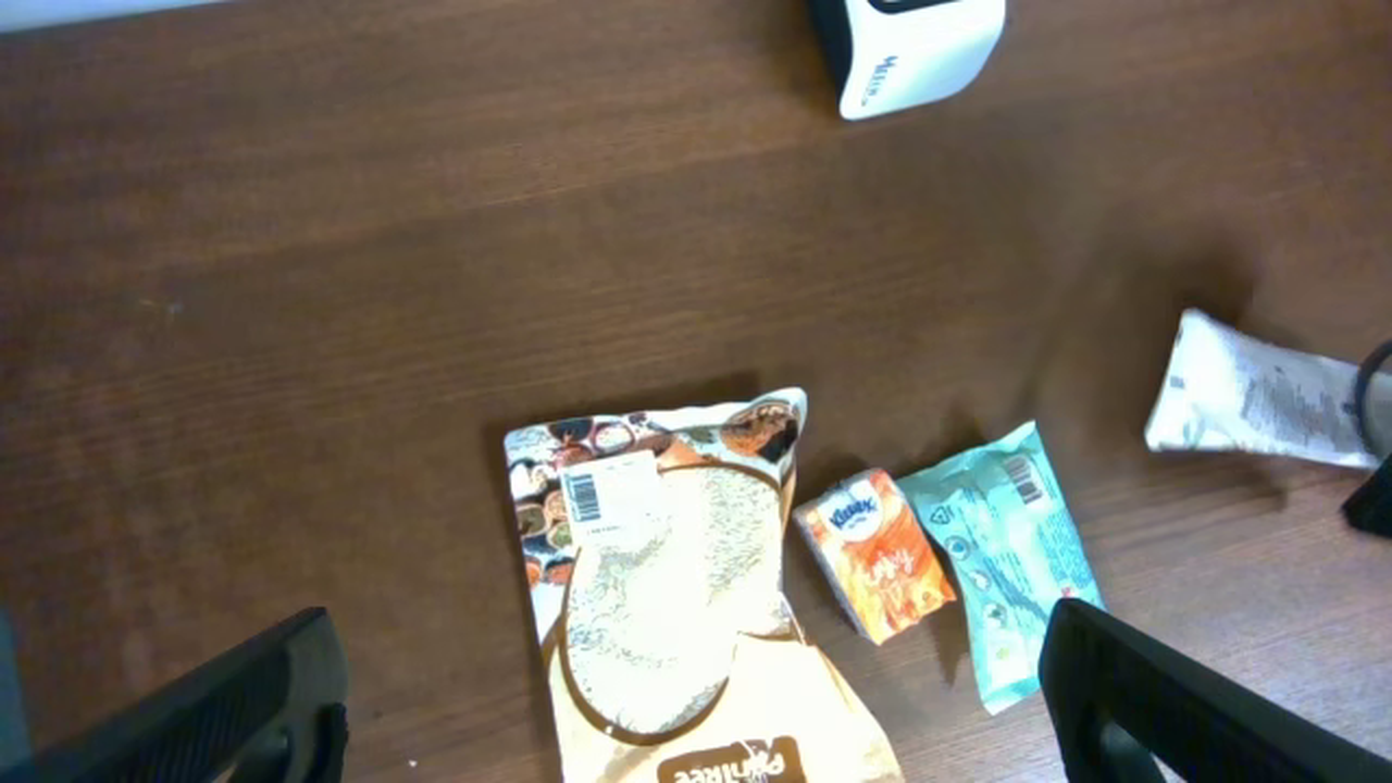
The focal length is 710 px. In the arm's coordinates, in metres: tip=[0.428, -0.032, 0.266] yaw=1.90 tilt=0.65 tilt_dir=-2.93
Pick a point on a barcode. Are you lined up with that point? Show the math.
Barcode: at (1016, 466)
Going straight down, the gripper lands at: (645, 561)
Offset right in the image ≈ 0.188 m
Offset up in the image ≈ 0.049 m
Image right, in the arm's axes = (cos(yaw), sin(yaw)) = (cos(1.90), sin(1.90)) = (-0.323, 0.946)
Image up, in the arm's axes = (-sin(yaw), cos(yaw)) = (-0.946, -0.323)
Move = offset right * image right + offset up * image up = 0.188 * (-0.323, 0.946) + 0.049 * (-0.946, -0.323) = (-0.107, 0.162) m
Target = tip + move = (0.428, -0.032) + (-0.107, 0.162) = (0.321, 0.130) m
Length of the move = sqrt((-0.107)^2 + 0.162^2) = 0.194 m
Lined up (within 0.02 m)? 0.194 >= 0.02, so no
